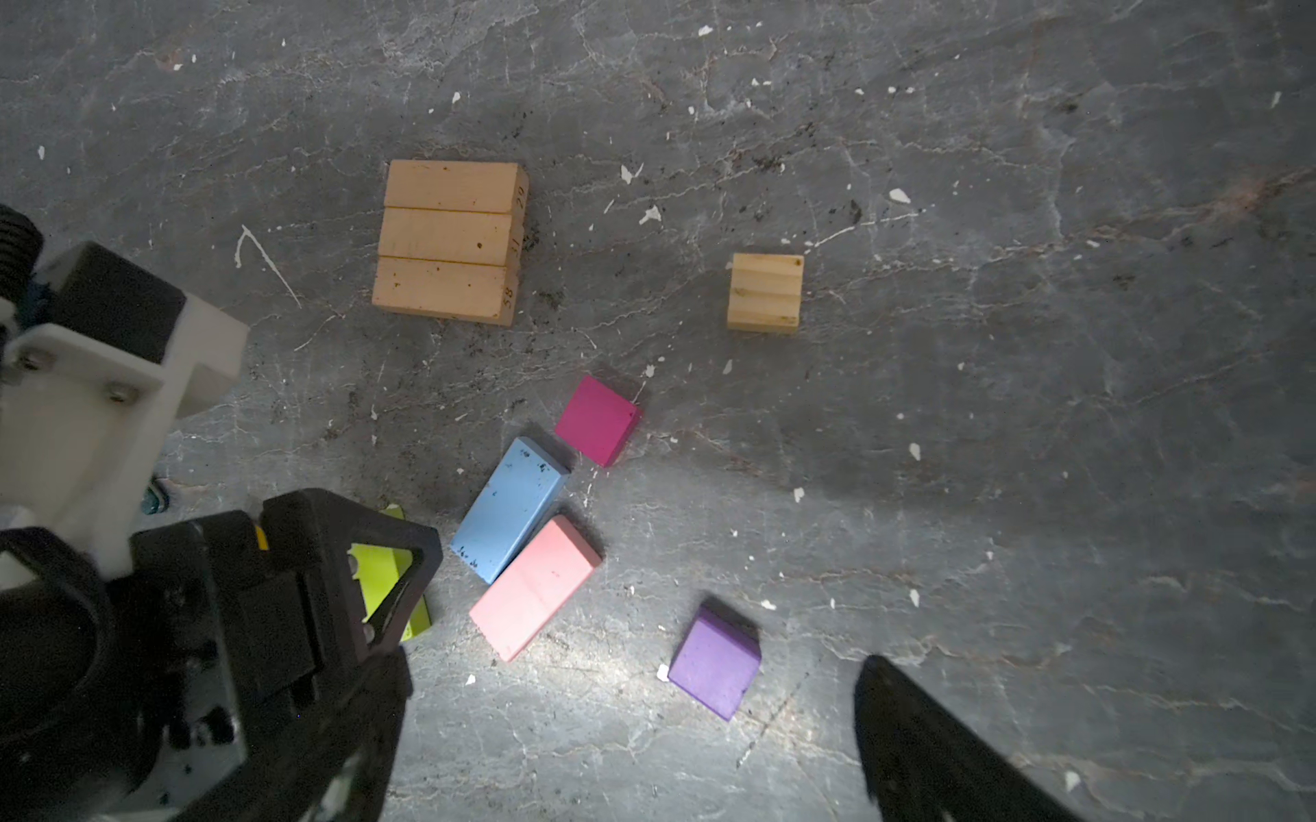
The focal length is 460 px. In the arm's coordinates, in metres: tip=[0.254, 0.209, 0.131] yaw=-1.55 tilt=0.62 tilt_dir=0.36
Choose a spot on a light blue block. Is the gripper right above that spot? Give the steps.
Light blue block: pixel (528, 481)
Going straight down, the gripper lands at: (686, 558)
Gap right in the picture ≈ -0.071 m
Gap up in the picture ≈ 0.032 m
Picture right, in the arm's axes = (cos(yaw), sin(yaw)) = (cos(-1.55), sin(-1.55)) = (0.021, -1.000)
Picture up, in the arm's axes = (-sin(yaw), cos(yaw)) = (1.000, 0.021)
Move = gap right × picture right + gap up × picture up = -0.071 × (0.021, -1.000) + 0.032 × (1.000, 0.021) = (0.031, 0.072) m
Target = tip + move = (0.254, 0.209) + (0.031, 0.072) = (0.285, 0.281) m
Length of the move = √(0.031² + 0.072²) = 0.078 m
Lined up (within 0.02 m)? 0.078 ≥ 0.02, so no
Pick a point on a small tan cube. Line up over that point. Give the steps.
Small tan cube: pixel (765, 275)
Going straight down, the gripper lands at: (686, 558)
Gap right in the picture ≈ 0.038 m
Gap up in the picture ≈ 0.116 m
Picture right, in the arm's axes = (cos(yaw), sin(yaw)) = (cos(-1.55), sin(-1.55)) = (0.021, -1.000)
Picture up, in the arm's axes = (-sin(yaw), cos(yaw)) = (1.000, 0.021)
Move = gap right × picture right + gap up × picture up = 0.038 × (0.021, -1.000) + 0.116 × (1.000, 0.021) = (0.117, -0.036) m
Target = tip + move = (0.254, 0.209) + (0.117, -0.036) = (0.371, 0.173) m
Length of the move = √(0.117² + (-0.036)²) = 0.122 m
Lined up before moving (within 0.02 m)? 0.122 ≥ 0.02, so no
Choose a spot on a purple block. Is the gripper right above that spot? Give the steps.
Purple block: pixel (720, 657)
Going straight down, the gripper lands at: (686, 558)
Gap right in the picture ≈ 0.015 m
Gap up in the picture ≈ -0.034 m
Picture right, in the arm's axes = (cos(yaw), sin(yaw)) = (cos(-1.55), sin(-1.55)) = (0.021, -1.000)
Picture up, in the arm's axes = (-sin(yaw), cos(yaw)) = (1.000, 0.021)
Move = gap right × picture right + gap up × picture up = 0.015 × (0.021, -1.000) + (-0.034) × (1.000, 0.021) = (-0.034, -0.016) m
Target = tip + move = (0.254, 0.209) + (-0.034, -0.016) = (0.220, 0.193) m
Length of the move = √((-0.034)² + (-0.016)²) = 0.038 m
Lined up (within 0.02 m)? 0.038 ≥ 0.02, so no
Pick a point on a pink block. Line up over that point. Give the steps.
Pink block: pixel (555, 563)
Going straight down, the gripper lands at: (686, 558)
Gap right in the picture ≈ -0.057 m
Gap up in the picture ≈ -0.002 m
Picture right, in the arm's axes = (cos(yaw), sin(yaw)) = (cos(-1.55), sin(-1.55)) = (0.021, -1.000)
Picture up, in the arm's axes = (-sin(yaw), cos(yaw)) = (1.000, 0.021)
Move = gap right × picture right + gap up × picture up = -0.057 × (0.021, -1.000) + (-0.002) × (1.000, 0.021) = (-0.003, 0.057) m
Target = tip + move = (0.254, 0.209) + (-0.003, 0.057) = (0.251, 0.266) m
Length of the move = √((-0.003)² + 0.057²) = 0.057 m
Lined up before moving (within 0.02 m)? 0.057 ≥ 0.02, so no
